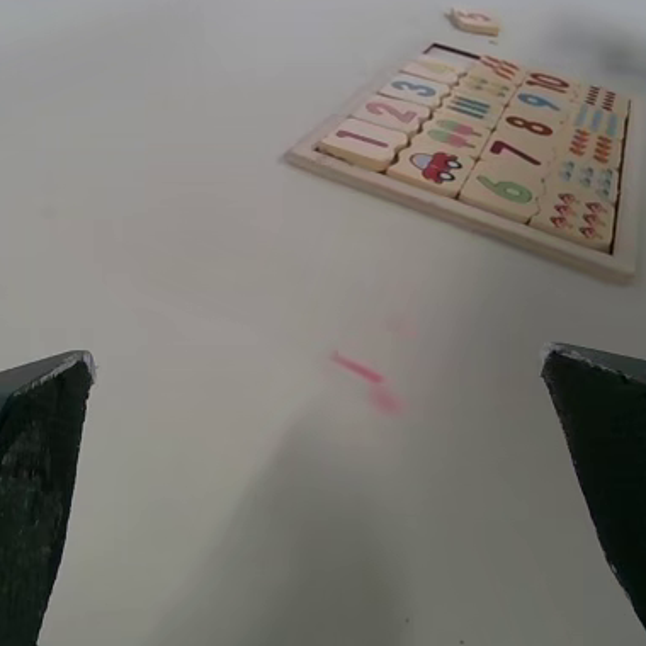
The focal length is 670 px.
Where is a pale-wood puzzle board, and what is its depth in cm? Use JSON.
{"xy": [515, 152], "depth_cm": 28.4}
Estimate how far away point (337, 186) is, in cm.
24.7
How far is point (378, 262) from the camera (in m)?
0.212
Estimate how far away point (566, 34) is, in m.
0.461
